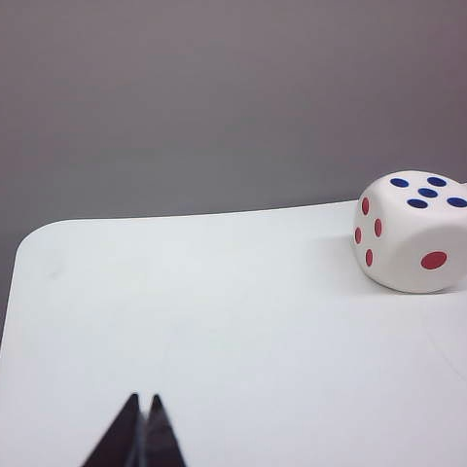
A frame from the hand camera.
Question: From the wrist camera view, how far is the dice from the fingertips?
Answer: 32.8cm

